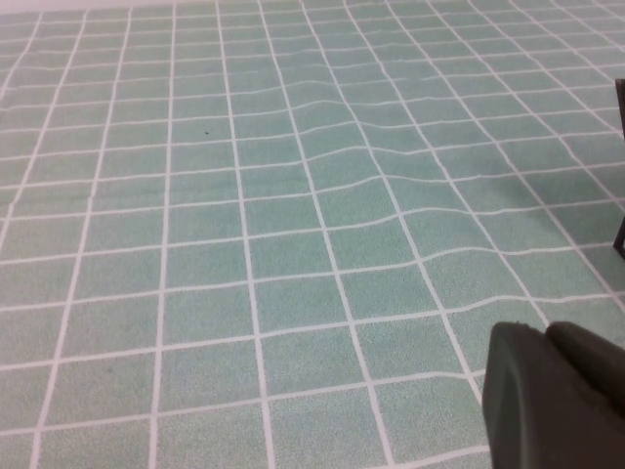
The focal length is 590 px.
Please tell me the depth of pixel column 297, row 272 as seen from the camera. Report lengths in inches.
Close to 12.2 inches.

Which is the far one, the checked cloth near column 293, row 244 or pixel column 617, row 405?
The checked cloth near column 293, row 244 is deeper.

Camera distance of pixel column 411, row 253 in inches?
Its depth is about 12.6 inches.

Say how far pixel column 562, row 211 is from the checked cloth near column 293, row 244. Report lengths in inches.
I'd say 6.4 inches.

